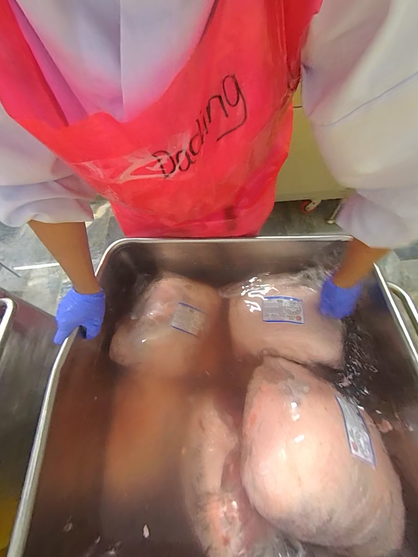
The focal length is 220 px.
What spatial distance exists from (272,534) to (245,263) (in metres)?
0.606

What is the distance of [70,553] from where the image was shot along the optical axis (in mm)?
387

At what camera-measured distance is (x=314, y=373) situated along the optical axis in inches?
20.88

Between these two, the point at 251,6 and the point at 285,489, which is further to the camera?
the point at 285,489

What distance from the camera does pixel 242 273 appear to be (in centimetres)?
72.5

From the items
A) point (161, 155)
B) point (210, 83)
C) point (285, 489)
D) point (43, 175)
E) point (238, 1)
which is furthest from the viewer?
point (285, 489)

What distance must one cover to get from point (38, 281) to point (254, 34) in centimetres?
167.0

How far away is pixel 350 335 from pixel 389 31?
1.963 ft

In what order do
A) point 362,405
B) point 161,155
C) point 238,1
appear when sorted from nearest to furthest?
point 238,1 < point 161,155 < point 362,405

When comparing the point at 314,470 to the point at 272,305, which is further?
the point at 272,305

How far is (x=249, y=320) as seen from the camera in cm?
60.8

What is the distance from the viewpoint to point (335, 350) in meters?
0.546

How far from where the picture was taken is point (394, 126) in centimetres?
16.6

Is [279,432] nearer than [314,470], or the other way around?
[314,470]

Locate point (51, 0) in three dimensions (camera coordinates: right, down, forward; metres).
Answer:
(-0.088, -0.155, 0.124)

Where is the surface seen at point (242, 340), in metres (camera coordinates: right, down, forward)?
(0.092, 0.169, 0.603)

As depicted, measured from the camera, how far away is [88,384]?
0.511m

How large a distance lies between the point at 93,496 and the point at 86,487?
3.0cm

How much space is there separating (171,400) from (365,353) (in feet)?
1.629

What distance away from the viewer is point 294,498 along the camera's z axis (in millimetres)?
359

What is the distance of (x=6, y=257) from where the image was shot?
138.3cm

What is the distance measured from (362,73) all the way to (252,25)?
0.070 metres

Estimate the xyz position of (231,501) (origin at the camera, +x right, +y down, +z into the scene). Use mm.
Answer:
(43, 431, 427)
